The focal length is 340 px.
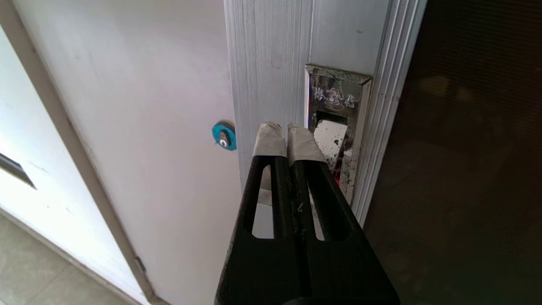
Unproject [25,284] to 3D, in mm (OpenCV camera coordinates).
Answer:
(-1226, 659, 1626)

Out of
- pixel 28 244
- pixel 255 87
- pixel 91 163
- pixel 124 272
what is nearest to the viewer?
pixel 255 87

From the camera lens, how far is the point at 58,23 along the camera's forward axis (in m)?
0.621

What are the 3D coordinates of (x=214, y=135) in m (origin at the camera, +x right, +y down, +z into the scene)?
(-0.096, -0.028, 0.572)

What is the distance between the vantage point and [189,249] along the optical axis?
92.7 cm

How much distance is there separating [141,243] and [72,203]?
28.3 centimetres

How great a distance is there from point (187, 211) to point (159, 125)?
0.801 ft

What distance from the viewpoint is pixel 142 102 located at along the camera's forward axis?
0.634 metres

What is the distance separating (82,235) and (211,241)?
2.583 ft

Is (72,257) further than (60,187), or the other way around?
(72,257)

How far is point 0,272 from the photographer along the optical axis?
1.669 metres

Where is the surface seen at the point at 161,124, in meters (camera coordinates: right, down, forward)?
(-0.213, -0.052, 0.646)

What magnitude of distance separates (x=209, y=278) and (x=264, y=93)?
0.901m

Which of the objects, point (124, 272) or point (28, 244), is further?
point (28, 244)

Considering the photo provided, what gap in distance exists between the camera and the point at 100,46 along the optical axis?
599 mm

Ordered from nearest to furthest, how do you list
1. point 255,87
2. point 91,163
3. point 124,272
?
point 255,87
point 91,163
point 124,272

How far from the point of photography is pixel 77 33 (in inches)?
24.02

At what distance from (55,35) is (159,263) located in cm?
79.3

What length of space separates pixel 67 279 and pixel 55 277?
0.068 meters

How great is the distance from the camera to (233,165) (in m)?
0.600

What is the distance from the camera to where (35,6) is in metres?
0.628

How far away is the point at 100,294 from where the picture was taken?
158.4cm

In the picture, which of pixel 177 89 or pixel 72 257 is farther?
pixel 72 257
